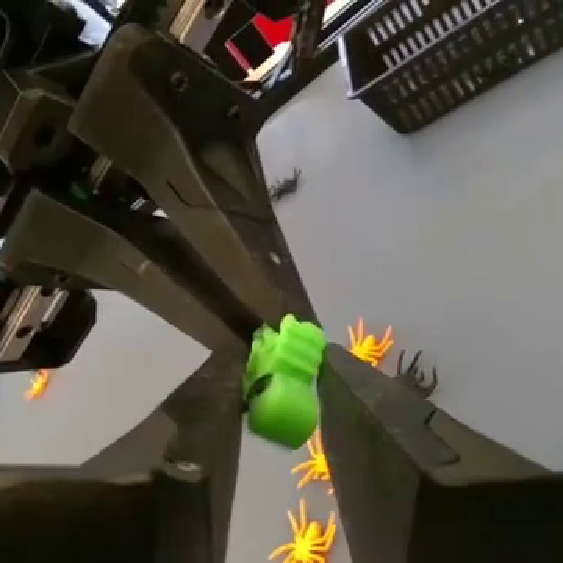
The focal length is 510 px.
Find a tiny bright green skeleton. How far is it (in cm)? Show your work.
Location: (288, 349)
Opposite edges: (277, 443), (290, 315)
Size in the image = √((290 − 277)² + (443 − 315)²) = 129 px
Real size ≈ 2.6 cm
Distance = focal length × real size ÷ size in the image = 510 × 2.6 ÷ 129 = 10.3 cm
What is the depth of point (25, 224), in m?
0.139
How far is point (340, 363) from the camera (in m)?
0.094
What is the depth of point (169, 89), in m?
0.123
